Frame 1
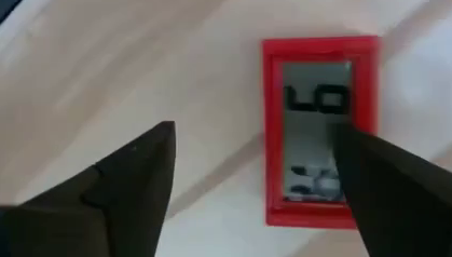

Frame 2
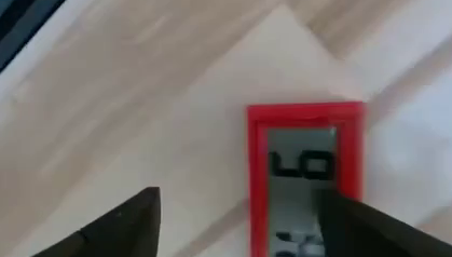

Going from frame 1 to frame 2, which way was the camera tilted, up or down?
Up
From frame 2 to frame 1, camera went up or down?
Down
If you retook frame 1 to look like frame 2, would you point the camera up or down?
Up
